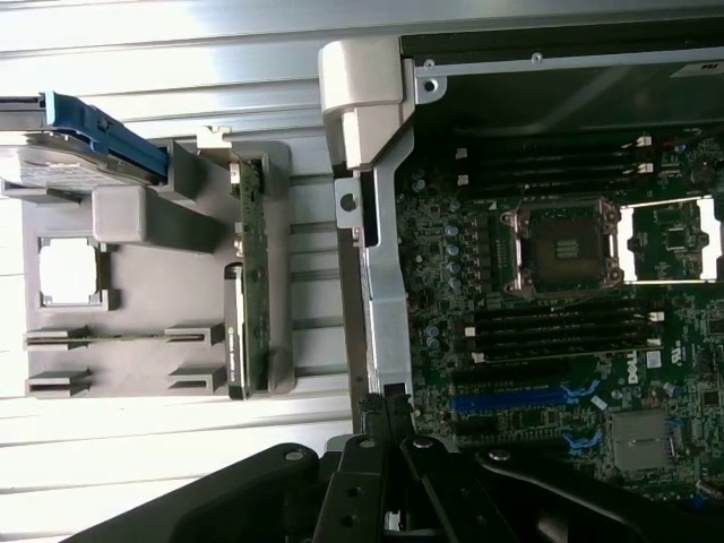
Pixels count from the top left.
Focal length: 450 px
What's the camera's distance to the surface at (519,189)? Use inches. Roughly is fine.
14 in.
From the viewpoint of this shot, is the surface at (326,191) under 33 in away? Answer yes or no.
Yes.
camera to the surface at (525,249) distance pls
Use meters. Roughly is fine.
0.35 m.
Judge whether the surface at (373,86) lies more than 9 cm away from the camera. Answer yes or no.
Yes.
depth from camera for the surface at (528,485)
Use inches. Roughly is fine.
4 in.
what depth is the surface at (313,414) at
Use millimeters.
373 mm.
